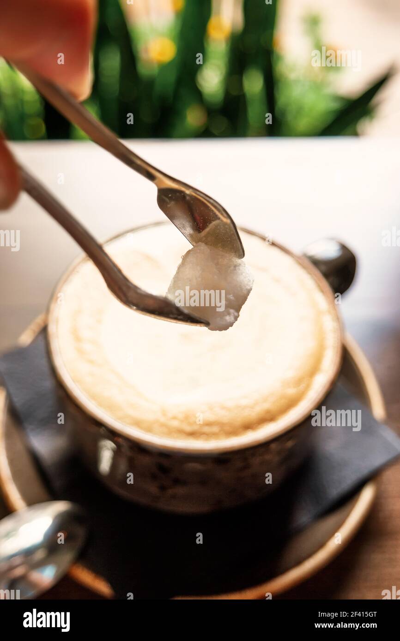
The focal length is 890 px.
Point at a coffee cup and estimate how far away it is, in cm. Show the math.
Location: (199, 377)
Opposite edges: (70, 420), (340, 323)
Size in the image = √((340 - 70)² + (420 - 323)²) = 287 px
Actual size ≈ 9.0 cm
Depth = focal length · actual size / size in the image = 890 · 9.0 / 287 = 27.9 cm
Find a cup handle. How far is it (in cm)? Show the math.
Location: (332, 263)
Opposite edges: (315, 241), (350, 284)
Size in the image = √((350 - 315)² + (284 - 241)²) = 55 px
Actual size ≈ 2.0 cm
Depth = focal length · actual size / size in the image = 890 · 2.0 / 55 = 32.4 cm
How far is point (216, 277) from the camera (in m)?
0.27
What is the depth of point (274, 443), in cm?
26.5
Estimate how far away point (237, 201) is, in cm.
40.4
